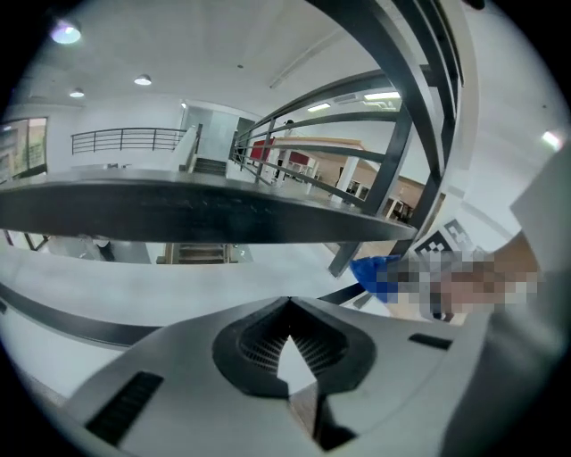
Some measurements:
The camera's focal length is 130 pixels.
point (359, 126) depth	3.89 m
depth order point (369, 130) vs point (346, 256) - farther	Point (369, 130)
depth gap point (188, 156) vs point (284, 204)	3.29 m
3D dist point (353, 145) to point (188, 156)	4.87 m
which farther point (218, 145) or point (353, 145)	Point (218, 145)
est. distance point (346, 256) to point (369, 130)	5.38 m
